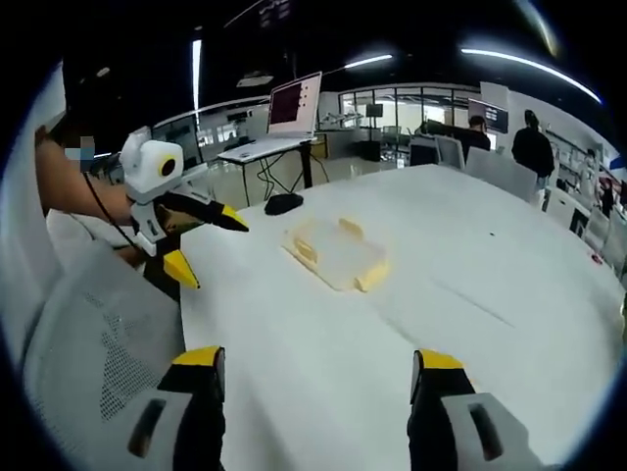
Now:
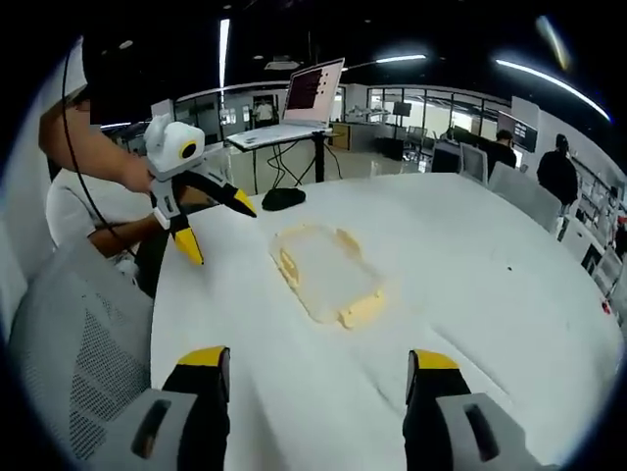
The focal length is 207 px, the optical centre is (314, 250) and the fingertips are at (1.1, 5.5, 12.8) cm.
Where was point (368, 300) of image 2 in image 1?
[377, 268]
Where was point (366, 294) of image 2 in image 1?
[375, 265]
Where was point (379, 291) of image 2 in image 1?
[386, 261]
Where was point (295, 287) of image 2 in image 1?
[313, 268]
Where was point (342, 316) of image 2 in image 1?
[359, 283]
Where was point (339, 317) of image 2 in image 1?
[356, 284]
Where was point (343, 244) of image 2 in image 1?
[345, 230]
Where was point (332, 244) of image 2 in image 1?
[336, 232]
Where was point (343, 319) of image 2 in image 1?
[360, 285]
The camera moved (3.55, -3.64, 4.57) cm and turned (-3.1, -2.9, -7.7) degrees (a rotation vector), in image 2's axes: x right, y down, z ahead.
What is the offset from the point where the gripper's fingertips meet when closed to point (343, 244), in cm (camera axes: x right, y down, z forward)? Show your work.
Match in image 1: (345, 230)
Lens distortion: small
Without the rotation = (345, 230) rotated by (3.1, 2.9, 7.7) degrees = (359, 224)
Shift in y = 224 - 244 = -20 px
Pixels from centre = 224 - 250 = -26 px
Depth = (focal length * move down - pixels from centre * move ahead) / shift = (207 * (-3.64) - (-26) * 4.57) / (-20) = (-753.48 - (-118.82)) / (-20) = -634.66 / (-20) = 31.7 cm
Right of the camera = (x - centre x) * depth / focal length = (343 - 314) * 31.7 / 207 = 4.4 cm
Down from the camera = (y - centre y) * depth / focal length = (244 - 250) * 31.7 / 207 = -0.9 cm
Offset = (right, down, depth) - fingertips = (4.4, -0.9, 31.7) - (1.1, 5.5, 12.8) = (3.3, -6.4, 18.9) cm
Between the fingers? no
